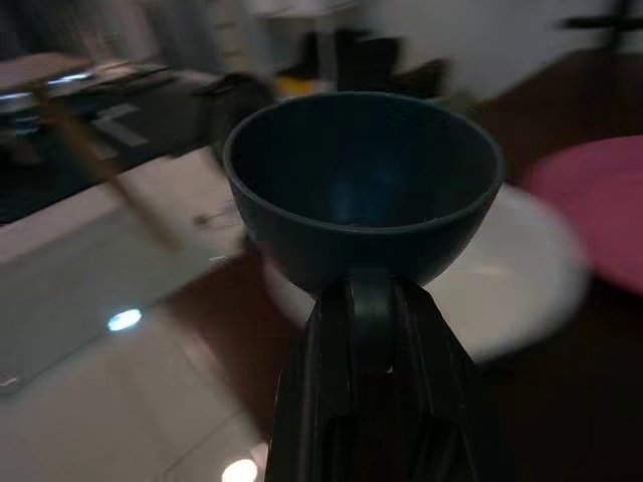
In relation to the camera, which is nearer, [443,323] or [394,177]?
[443,323]

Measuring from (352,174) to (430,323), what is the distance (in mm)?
102

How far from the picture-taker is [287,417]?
0.065 metres

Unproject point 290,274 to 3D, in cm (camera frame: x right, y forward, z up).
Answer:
(-0.9, 12.3, -1.0)

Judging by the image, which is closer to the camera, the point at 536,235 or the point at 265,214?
the point at 265,214

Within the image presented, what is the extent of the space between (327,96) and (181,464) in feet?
3.173

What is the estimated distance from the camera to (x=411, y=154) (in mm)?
161

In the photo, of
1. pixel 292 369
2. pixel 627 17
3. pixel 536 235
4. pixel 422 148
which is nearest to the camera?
pixel 292 369

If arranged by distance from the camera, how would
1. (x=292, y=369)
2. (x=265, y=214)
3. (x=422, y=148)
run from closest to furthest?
(x=292, y=369)
(x=265, y=214)
(x=422, y=148)

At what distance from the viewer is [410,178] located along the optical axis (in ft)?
0.540

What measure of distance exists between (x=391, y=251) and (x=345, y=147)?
0.263ft

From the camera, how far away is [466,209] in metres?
0.101

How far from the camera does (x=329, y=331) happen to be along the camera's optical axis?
0.079 m

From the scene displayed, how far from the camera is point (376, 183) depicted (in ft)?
0.566

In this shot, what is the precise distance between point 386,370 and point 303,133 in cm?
9.9

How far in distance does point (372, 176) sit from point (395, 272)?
74mm

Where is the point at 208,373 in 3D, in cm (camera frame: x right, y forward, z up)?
(-6.7, 24.9, -8.0)

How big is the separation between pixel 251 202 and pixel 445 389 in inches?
2.49

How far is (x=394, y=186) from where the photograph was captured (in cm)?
17.0

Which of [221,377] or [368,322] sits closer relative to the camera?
[368,322]

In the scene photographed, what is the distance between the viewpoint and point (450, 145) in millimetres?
146

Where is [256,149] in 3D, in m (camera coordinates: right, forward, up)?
(-0.022, 0.145, 0.032)

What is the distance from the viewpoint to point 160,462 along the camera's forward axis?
90.7 centimetres
